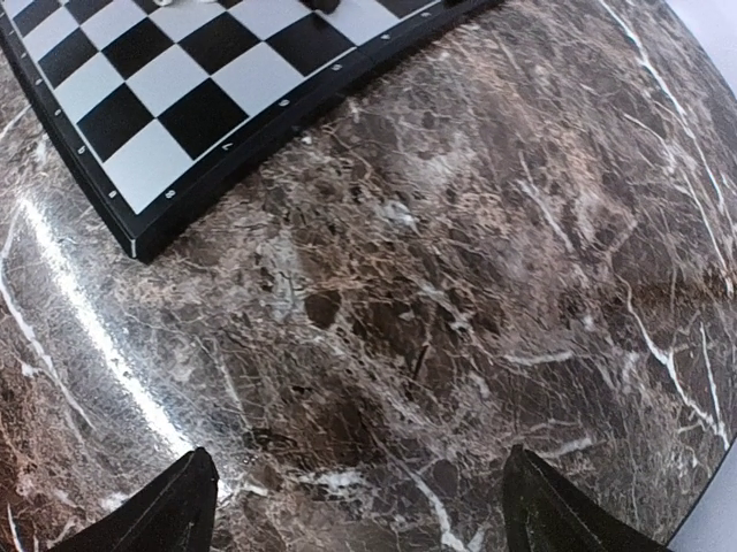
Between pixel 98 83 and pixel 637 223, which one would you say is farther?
pixel 637 223

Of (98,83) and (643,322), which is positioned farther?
(643,322)

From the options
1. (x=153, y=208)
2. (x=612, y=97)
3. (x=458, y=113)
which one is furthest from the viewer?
(x=612, y=97)

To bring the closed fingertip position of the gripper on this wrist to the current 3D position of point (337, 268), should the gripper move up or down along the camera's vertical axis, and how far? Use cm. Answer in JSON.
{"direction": "up", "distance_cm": 5.6}

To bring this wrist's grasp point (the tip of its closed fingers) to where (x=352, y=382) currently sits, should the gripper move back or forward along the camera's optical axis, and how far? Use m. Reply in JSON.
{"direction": "forward", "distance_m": 0.073}

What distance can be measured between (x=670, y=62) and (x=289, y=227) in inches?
13.91

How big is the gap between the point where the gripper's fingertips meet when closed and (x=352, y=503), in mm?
83

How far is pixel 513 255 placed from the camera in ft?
0.607

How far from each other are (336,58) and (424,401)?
0.165m

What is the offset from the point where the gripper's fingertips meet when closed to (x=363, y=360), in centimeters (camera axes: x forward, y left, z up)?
(7.5, -0.2, 1.6)

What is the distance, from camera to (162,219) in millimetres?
148

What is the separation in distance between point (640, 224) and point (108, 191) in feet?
0.952

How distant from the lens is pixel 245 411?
0.520ft

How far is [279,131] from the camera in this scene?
0.528 feet

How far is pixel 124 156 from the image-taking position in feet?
0.487

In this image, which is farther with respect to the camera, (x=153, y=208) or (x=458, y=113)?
(x=458, y=113)

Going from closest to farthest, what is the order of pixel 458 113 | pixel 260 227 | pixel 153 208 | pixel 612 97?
pixel 153 208
pixel 260 227
pixel 458 113
pixel 612 97

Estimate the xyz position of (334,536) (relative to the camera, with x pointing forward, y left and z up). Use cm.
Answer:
(15.6, 1.1, -12.0)

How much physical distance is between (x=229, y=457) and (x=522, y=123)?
225mm

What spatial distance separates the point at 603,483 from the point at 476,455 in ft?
0.308

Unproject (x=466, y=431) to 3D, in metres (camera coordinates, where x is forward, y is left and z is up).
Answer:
(0.171, -0.051, -0.073)

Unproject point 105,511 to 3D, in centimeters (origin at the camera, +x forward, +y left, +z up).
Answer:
(14.1, 12.2, -11.4)

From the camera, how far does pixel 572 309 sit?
18.6 cm

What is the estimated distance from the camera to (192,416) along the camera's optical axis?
15.5 cm

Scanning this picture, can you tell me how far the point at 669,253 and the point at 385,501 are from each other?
230 mm

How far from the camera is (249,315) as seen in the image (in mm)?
164

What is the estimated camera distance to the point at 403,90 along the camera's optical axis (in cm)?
18.8
